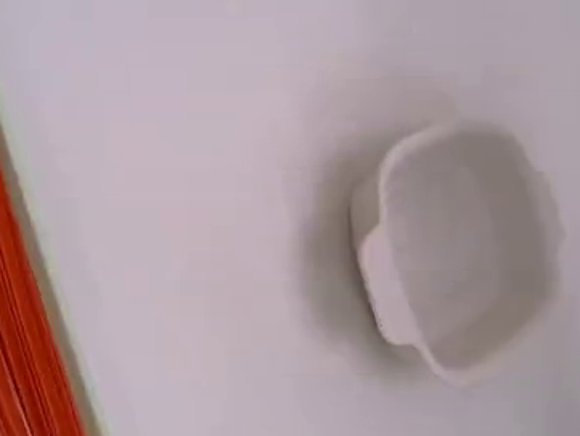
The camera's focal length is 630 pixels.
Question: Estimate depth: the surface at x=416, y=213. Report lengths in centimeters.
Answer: The depth is 41.4 centimeters.

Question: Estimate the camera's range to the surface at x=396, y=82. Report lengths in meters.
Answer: Estimated at 0.434 meters.

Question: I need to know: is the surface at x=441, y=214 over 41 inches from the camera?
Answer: No

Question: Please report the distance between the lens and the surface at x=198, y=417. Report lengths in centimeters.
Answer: About 27.2 centimeters.

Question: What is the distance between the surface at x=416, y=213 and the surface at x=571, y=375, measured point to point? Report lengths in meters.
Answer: Straight line: 0.234 meters.

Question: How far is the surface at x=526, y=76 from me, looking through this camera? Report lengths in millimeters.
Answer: Around 589 millimeters.

